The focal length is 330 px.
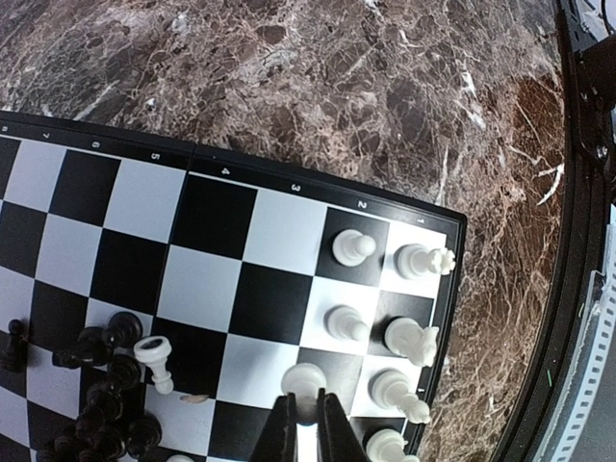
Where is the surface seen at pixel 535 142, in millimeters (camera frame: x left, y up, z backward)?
(-177, 67, -199)

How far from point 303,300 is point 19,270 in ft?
0.449

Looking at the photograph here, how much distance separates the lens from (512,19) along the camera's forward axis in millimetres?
214

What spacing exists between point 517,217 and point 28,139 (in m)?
0.291

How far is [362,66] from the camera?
176 mm

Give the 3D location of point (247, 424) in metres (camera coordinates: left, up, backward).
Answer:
(0.023, -0.086, -0.130)

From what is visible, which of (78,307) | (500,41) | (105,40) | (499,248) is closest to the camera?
(78,307)

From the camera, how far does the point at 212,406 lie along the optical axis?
0.422 feet

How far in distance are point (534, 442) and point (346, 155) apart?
0.262 meters

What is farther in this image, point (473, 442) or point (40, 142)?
point (473, 442)

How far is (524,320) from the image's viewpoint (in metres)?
0.182

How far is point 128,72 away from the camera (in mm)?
151

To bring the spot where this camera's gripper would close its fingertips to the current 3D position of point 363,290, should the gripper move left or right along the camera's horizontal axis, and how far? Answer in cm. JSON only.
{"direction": "right", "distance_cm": 2.6}

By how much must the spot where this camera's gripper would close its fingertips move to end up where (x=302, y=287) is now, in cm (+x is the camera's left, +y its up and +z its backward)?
(0.1, 3.1, -4.9)

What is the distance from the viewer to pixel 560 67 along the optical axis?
0.724ft

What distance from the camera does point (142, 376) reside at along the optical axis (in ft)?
0.408

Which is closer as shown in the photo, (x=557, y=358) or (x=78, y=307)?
(x=78, y=307)

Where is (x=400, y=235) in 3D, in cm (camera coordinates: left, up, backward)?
(-4.8, -0.1, -15.2)

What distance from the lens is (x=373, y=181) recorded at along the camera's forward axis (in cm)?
17.0

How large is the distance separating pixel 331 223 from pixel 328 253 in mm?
13

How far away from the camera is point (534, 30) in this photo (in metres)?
0.219

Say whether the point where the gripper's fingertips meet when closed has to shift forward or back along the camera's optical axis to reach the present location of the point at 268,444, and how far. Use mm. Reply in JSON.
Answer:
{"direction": "back", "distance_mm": 28}

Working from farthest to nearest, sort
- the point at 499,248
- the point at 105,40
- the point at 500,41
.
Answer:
the point at 500,41
the point at 499,248
the point at 105,40

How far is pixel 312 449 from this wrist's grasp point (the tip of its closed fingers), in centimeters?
6.4

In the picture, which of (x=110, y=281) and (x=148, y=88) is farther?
(x=148, y=88)

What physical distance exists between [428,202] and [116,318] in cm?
15.5

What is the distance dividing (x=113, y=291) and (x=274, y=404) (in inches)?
3.46
